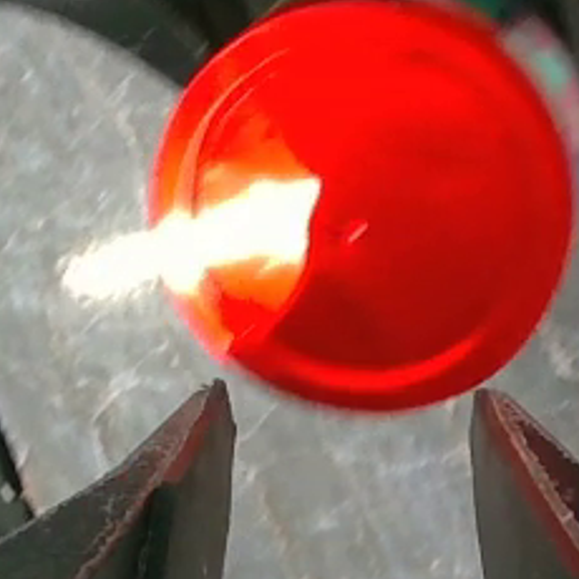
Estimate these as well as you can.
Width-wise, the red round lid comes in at 2.4 inches.
